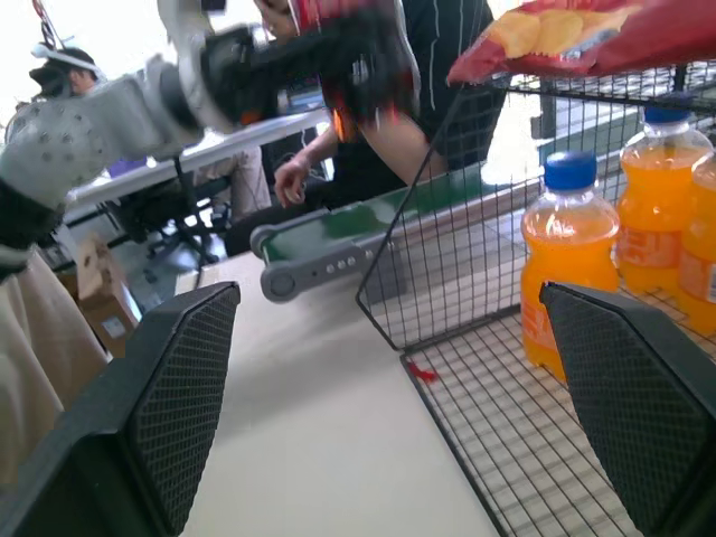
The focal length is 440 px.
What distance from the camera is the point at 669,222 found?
0.331 meters

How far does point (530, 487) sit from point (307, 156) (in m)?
0.767

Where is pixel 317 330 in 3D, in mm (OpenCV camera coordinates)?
(-38, 67, 454)

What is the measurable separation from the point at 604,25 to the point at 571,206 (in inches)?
4.03

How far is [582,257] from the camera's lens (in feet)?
0.898

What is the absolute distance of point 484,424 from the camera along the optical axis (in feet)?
1.007

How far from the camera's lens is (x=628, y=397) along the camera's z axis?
71 millimetres

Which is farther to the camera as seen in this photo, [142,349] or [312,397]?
[312,397]

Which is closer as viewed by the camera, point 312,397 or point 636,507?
point 636,507

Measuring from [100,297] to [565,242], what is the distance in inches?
44.84

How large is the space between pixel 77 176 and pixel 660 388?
0.359 meters

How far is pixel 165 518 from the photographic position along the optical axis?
0.063 m

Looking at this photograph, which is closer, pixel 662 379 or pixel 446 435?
pixel 662 379

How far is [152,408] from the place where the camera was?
0.197 ft

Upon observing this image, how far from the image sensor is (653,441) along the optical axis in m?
0.065

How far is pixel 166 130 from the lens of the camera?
1.078 feet

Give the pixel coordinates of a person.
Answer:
(436, 77)

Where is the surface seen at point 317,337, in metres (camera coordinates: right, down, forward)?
(-0.037, 0.072, 0.444)
